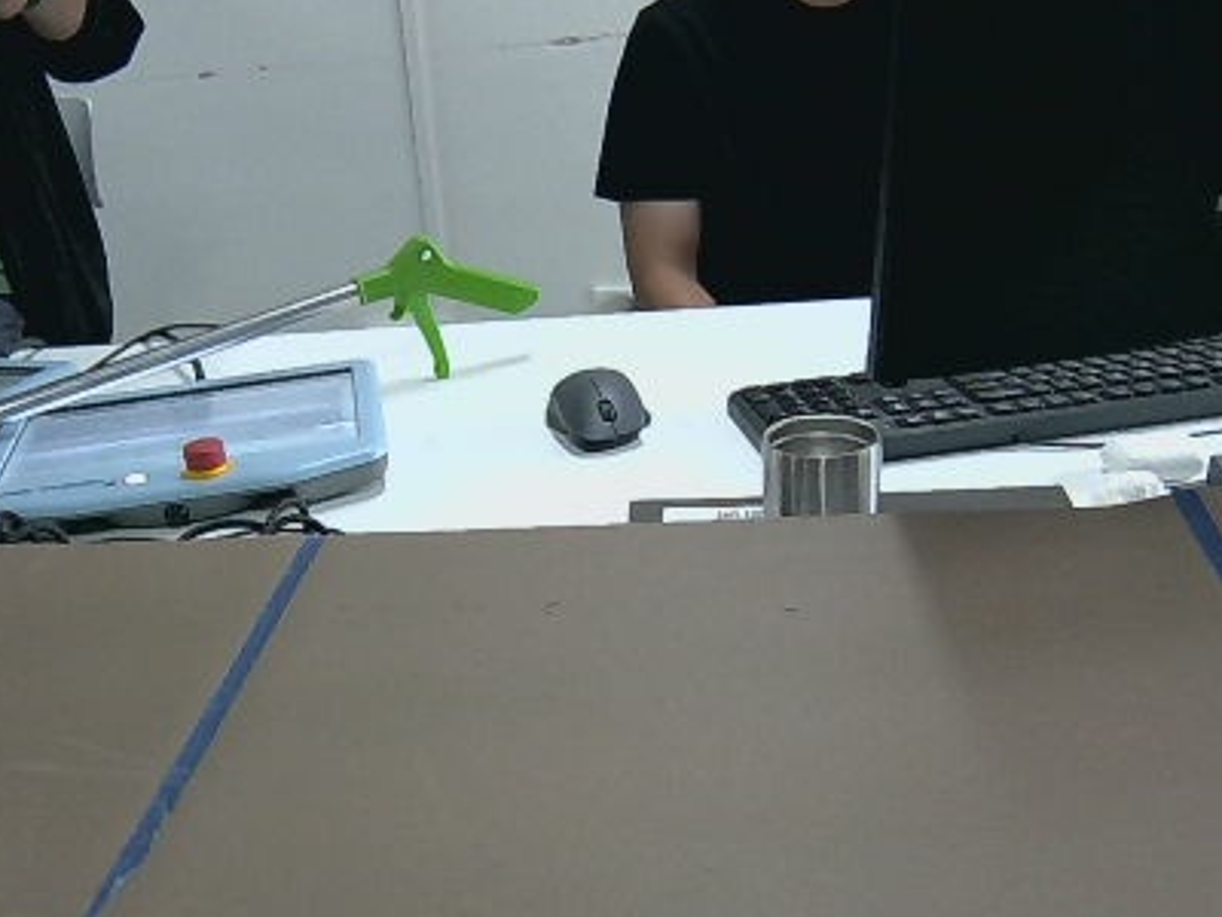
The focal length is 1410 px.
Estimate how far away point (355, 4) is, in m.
2.367
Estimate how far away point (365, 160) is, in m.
2.478
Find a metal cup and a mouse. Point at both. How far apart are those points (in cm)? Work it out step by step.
Metal cup: pixel (820, 460), depth ≈ 67.7 cm
Mouse: pixel (597, 408), depth ≈ 103.1 cm
Gap across the image ≈ 10.9 cm
Depth gap = 103.1 - 67.7 = 35.4 cm
Distance = √(gap across the image² + depth gap²) = √(10.9² + 35.4²) = 37.0 cm
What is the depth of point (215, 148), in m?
2.491
